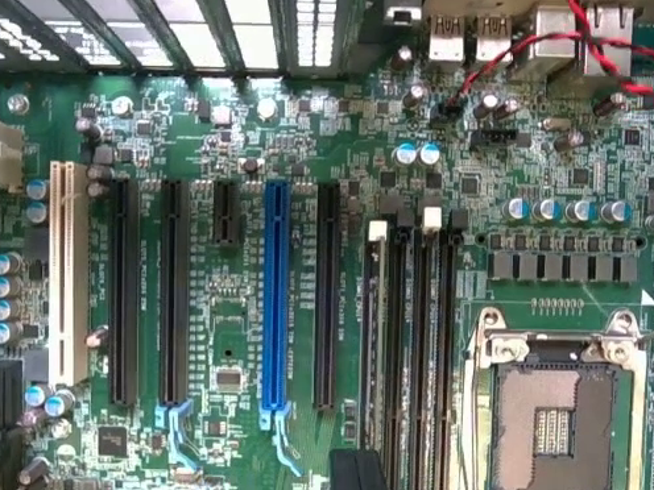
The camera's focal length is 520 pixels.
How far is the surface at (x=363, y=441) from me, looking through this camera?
212mm

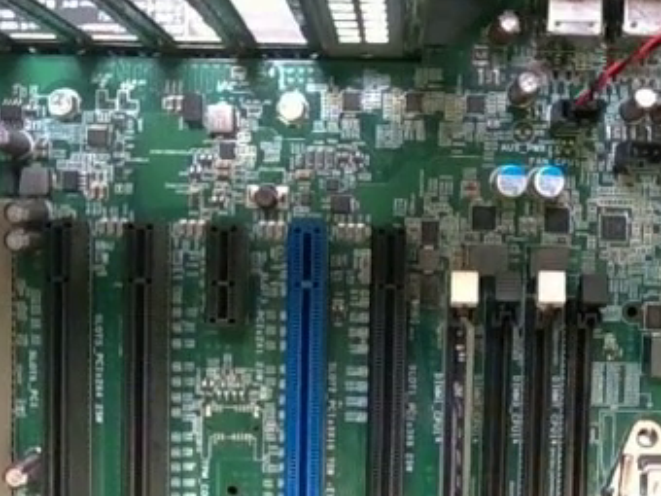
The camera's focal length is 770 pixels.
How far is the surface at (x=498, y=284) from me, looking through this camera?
178mm

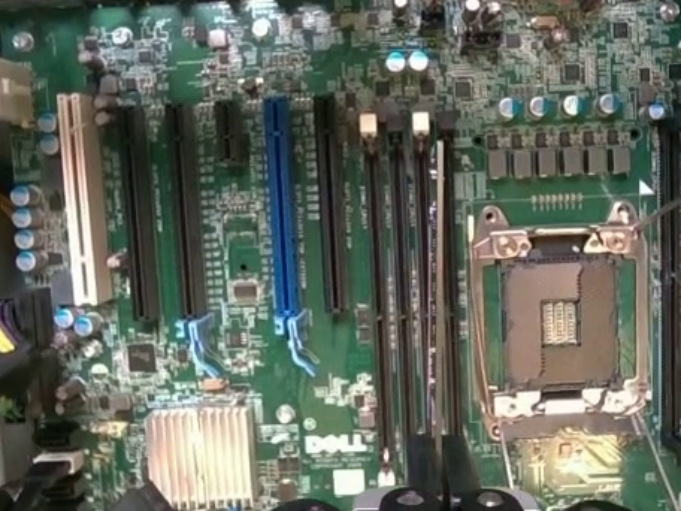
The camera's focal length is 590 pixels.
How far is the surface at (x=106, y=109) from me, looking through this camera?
248mm

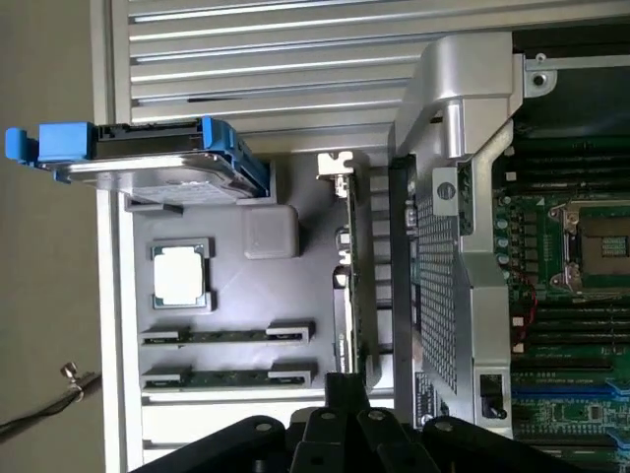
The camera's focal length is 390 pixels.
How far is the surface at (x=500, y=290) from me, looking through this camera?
174mm

